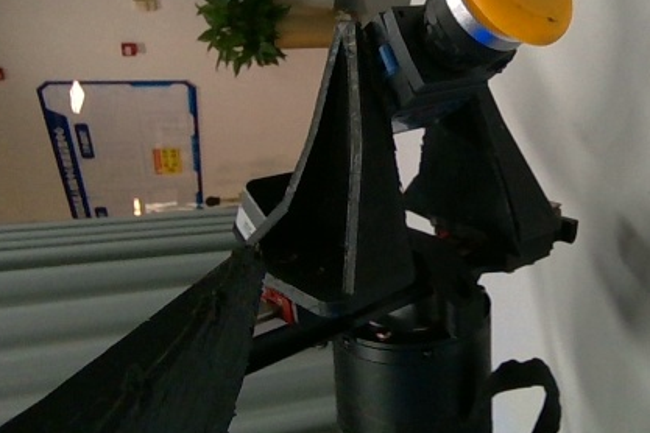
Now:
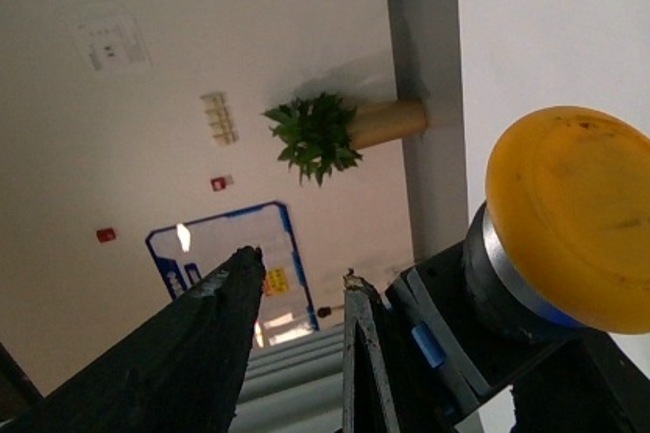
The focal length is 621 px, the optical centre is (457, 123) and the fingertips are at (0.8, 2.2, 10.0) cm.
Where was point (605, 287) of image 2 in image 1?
[510, 6]
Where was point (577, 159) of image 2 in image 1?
out of view
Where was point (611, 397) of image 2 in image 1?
[490, 143]
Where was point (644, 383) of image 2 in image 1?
[513, 144]
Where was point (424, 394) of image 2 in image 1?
[378, 89]
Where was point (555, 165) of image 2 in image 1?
out of view
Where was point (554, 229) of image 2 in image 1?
out of view
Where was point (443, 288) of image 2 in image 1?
[405, 26]
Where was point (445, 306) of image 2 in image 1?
[405, 34]
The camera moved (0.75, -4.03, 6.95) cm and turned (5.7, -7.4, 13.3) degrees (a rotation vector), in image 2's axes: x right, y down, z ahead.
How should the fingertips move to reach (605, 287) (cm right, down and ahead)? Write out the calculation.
Match in image 1: (510, 6)
Lens distortion: small
Corrected for the turn = (510, 6) rotated by (-5.7, 7.4, -13.3) degrees = (569, 49)
Shift in y = 49 − 287 = -238 px
Pixels from centre = 49 − 123 = -74 px
Depth = (focal length × move down − pixels from centre × move ahead) ÷ shift = (621 × (-4.03) − (-74) × 6.95) ÷ (-238) = (-2502.63 − (-514.3)) ÷ (-238) = -1988.33 ÷ (-238) = 8.4 cm
Right of the camera = (x − centre x) × depth ÷ focal length = (605 − 457) × 8.4 ÷ 621 = 2.0 cm
Down from the camera = (y − centre y) × depth ÷ focal length = (287 − 123) × 8.4 ÷ 621 = 2.2 cm
Offset = (right, down, depth) − fingertips = (2.0, 2.2, 8.4) − (0.8, 2.2, 10.0) = (1.2, 0.0, -1.6) cm
Is that point where the fingertips would close? yes
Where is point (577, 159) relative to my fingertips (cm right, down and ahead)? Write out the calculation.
Match in image 1: out of view, so can't triangulate
Depth ≈ 9.3 cm
Right of the camera = (x − centre x) × depth ÷ focal length = (577 − 457) × 9.3 ÷ 621 = 1.8 cm
Down from the camera = (y − centre y) × depth ÷ focal length = (159 − 123) × 9.3 ÷ 621 = 0.5 cm
Offset = (right, down, depth) − fingertips = (1.8, 0.5, 9.3) − (0.8, 2.2, 10.0) = (1.0, -1.7, -0.7) cm
Is that point where the fingertips would close? no
